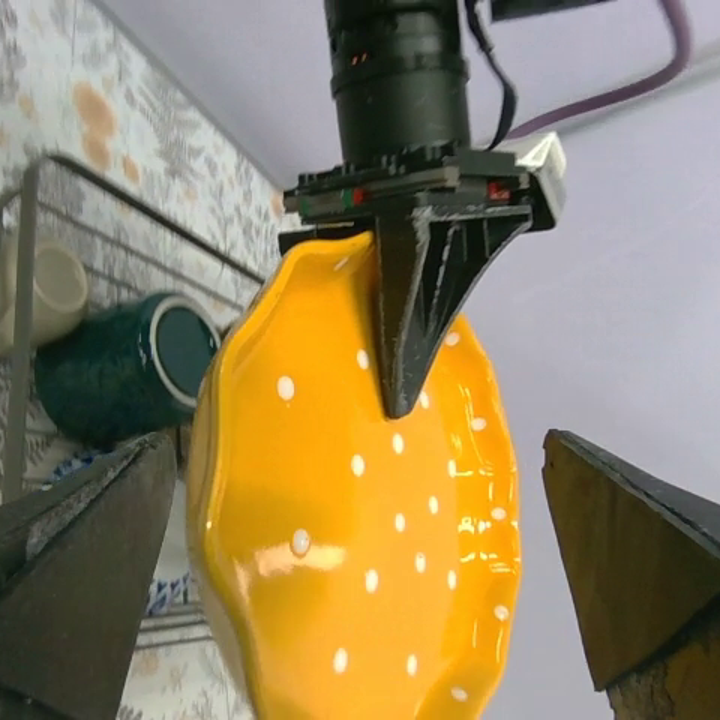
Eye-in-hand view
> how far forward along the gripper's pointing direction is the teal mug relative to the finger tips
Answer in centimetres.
The teal mug: 15.7cm.
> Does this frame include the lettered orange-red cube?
no
